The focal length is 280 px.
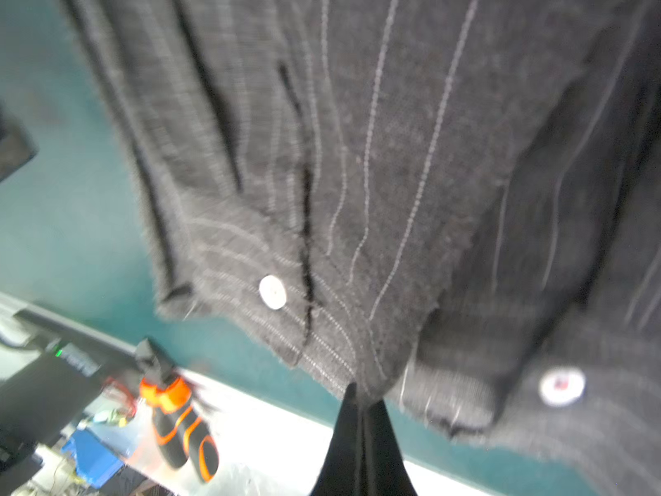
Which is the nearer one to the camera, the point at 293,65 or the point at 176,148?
the point at 293,65

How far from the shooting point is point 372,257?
0.255 ft

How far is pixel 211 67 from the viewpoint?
0.247 feet

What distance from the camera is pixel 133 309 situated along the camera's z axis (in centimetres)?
22.6

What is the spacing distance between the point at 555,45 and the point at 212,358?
236mm

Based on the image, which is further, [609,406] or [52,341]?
[52,341]

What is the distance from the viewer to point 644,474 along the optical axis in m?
0.070

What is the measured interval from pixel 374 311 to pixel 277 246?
38 millimetres

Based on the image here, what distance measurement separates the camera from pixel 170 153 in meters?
0.094

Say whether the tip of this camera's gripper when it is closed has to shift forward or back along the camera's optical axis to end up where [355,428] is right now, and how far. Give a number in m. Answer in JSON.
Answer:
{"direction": "back", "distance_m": 0.022}

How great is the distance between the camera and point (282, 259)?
0.321ft

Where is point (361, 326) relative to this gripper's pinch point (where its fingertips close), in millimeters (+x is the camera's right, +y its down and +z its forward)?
(2, -25, -6)

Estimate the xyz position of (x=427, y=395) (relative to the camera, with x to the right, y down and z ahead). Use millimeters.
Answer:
(34, 48, 94)

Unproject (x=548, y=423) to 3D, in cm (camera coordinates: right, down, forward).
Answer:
(6.5, 4.9, 7.8)

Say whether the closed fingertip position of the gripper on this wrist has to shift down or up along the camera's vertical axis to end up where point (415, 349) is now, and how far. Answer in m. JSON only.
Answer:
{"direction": "up", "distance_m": 0.018}

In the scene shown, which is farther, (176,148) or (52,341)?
(52,341)

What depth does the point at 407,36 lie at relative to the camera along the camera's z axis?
5.0cm

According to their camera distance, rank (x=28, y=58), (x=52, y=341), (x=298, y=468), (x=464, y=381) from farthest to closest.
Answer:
(x=52, y=341)
(x=298, y=468)
(x=28, y=58)
(x=464, y=381)

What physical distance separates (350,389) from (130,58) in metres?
0.110

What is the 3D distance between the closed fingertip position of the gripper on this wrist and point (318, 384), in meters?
0.078

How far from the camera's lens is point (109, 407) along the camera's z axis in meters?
0.340

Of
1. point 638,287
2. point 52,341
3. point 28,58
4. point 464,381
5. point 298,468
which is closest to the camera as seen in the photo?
point 638,287

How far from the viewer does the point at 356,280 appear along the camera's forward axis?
0.085 m

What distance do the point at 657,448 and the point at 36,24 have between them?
24.1 centimetres

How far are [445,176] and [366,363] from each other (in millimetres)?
58

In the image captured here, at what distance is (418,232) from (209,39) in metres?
0.069

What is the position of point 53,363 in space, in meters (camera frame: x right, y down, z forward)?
(-0.245, 0.096, 0.274)
